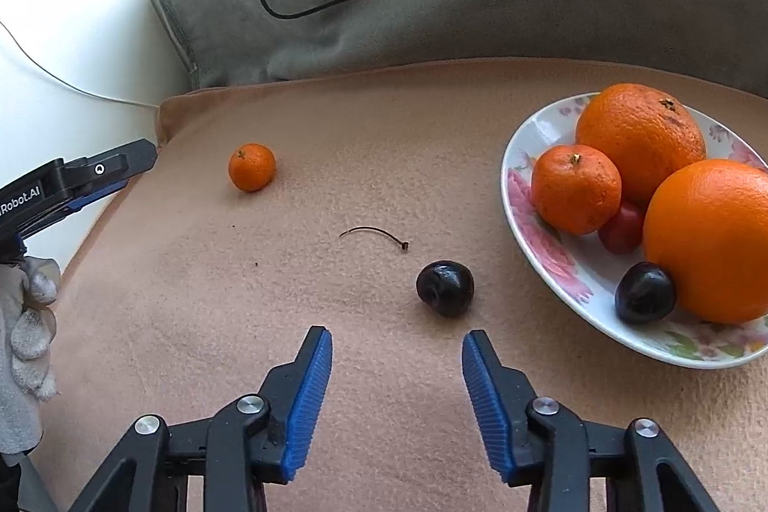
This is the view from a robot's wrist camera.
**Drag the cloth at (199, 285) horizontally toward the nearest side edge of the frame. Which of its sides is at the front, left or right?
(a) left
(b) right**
(a)

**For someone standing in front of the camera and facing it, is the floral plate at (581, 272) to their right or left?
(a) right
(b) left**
(b)

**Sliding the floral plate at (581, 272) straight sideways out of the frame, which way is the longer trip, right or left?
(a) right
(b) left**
(b)

